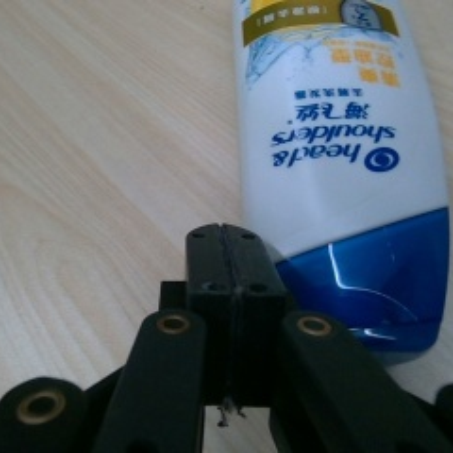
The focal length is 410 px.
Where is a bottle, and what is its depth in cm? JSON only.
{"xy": [344, 172], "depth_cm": 11.4}
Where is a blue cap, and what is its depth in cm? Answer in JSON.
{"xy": [369, 278], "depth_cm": 10.6}
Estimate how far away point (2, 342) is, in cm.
14.5
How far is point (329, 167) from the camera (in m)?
0.116
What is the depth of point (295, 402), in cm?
6.5
